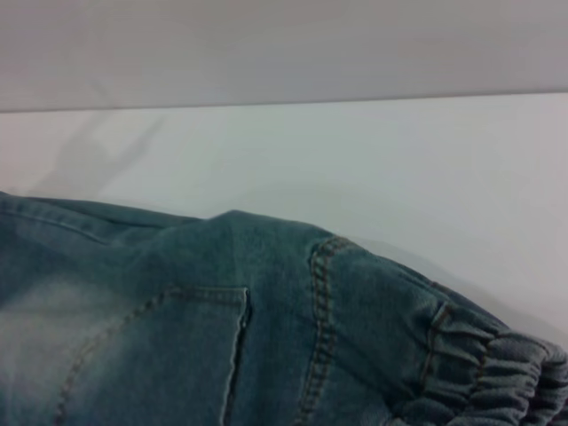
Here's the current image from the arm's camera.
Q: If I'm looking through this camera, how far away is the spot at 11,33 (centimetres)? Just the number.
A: 45.7
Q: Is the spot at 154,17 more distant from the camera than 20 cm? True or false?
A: True
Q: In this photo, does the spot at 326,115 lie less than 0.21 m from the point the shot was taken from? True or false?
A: False
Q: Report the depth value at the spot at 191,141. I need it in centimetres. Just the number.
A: 44.0
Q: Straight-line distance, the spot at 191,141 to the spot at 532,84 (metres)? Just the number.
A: 0.254
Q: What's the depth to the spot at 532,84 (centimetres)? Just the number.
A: 32.7
